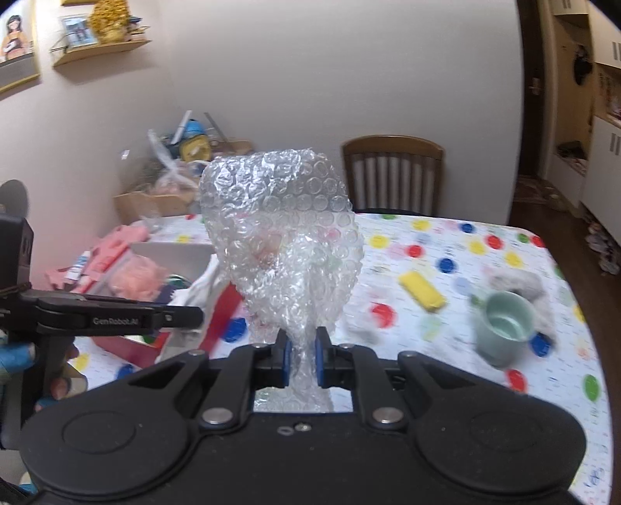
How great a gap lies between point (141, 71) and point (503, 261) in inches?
57.98

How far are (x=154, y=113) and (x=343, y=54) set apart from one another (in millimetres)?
865

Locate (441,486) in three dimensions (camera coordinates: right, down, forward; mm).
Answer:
(23, 38, 35)

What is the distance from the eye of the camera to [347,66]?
3.229ft

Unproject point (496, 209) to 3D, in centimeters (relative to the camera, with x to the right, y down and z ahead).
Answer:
(95.8, -28.0, 120.4)

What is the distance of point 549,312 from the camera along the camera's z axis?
34.8cm

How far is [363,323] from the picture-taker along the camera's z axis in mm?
438

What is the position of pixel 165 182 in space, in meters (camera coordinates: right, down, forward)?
(-0.486, -0.289, 0.897)

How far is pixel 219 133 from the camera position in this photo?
3.955 ft

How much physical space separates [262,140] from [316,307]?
131.9 cm

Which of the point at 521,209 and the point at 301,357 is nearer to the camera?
the point at 301,357

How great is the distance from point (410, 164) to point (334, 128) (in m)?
0.372

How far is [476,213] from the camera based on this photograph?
1.251m

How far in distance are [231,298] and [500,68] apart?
52.48 inches

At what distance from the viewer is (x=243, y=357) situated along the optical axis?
0.287ft

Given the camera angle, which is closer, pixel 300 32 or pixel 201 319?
pixel 201 319

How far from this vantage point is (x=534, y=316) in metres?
0.292

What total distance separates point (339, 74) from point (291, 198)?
3.825 ft

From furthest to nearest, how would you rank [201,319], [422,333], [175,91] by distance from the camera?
[175,91] → [422,333] → [201,319]

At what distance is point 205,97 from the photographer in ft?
3.863

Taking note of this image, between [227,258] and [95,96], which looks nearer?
[227,258]

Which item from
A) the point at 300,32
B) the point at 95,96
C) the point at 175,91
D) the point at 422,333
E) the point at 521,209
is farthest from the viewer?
the point at 521,209

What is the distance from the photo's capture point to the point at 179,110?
47.88 inches
